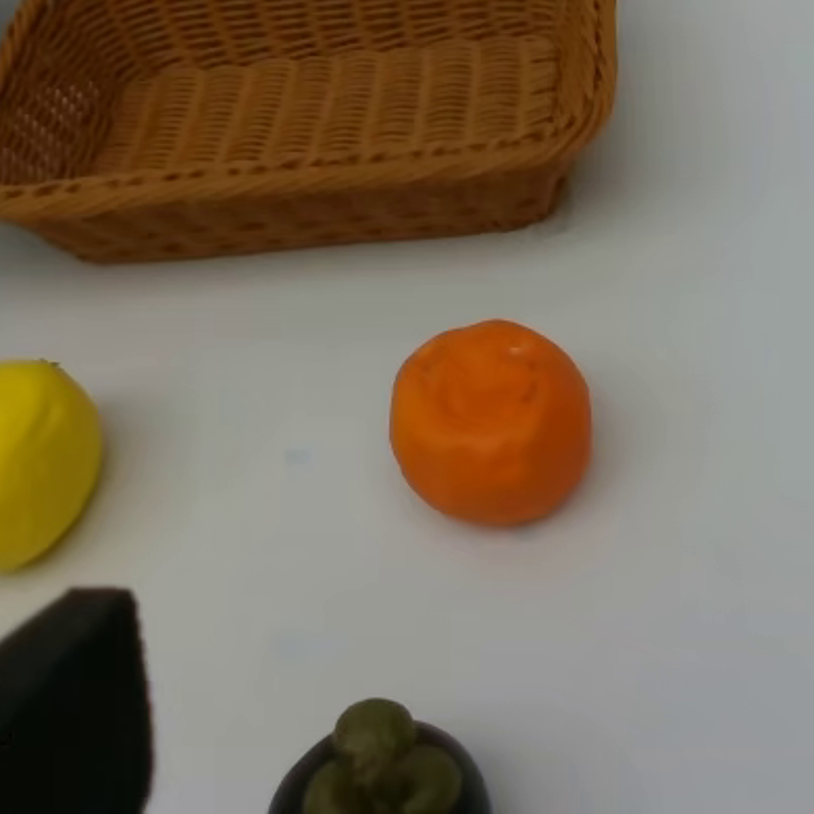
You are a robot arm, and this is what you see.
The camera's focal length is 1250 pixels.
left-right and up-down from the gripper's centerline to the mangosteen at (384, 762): left: 0.05 meters and down: 0.16 meters
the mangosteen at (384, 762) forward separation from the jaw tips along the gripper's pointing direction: 0.17 meters
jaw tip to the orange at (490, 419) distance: 0.30 meters
